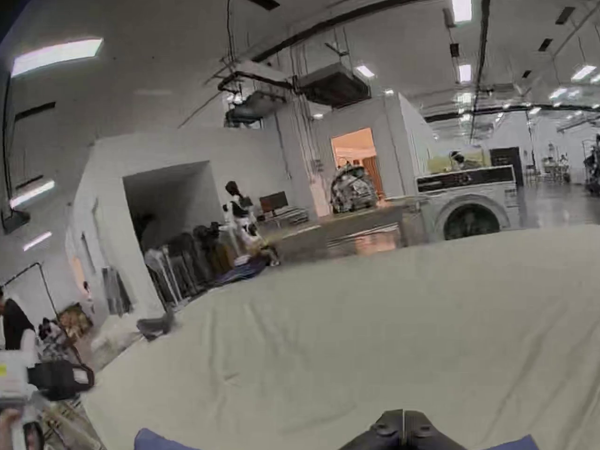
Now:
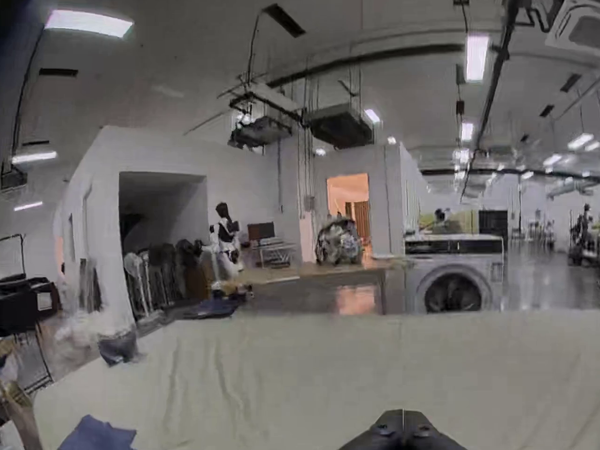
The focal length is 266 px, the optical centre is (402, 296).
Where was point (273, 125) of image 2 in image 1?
[266, 99]
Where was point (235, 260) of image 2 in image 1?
[254, 233]
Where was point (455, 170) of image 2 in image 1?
[459, 113]
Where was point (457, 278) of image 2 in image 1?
[473, 212]
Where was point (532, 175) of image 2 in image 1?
[539, 110]
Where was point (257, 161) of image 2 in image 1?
[257, 136]
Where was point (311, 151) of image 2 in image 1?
[309, 117]
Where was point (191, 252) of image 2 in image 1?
[209, 235]
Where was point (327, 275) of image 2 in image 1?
[345, 220]
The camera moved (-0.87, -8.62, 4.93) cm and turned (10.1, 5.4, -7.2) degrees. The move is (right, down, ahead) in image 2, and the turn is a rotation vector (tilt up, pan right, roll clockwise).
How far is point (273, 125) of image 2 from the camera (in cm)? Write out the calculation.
Same point in image 1: (266, 99)
Lens distortion: too large to triangulate
Estimated depth ≈ 460.2 cm
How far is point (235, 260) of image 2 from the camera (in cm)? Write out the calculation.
Same point in image 1: (254, 233)
Lens distortion: too large to triangulate
Estimated depth ≈ 358.0 cm
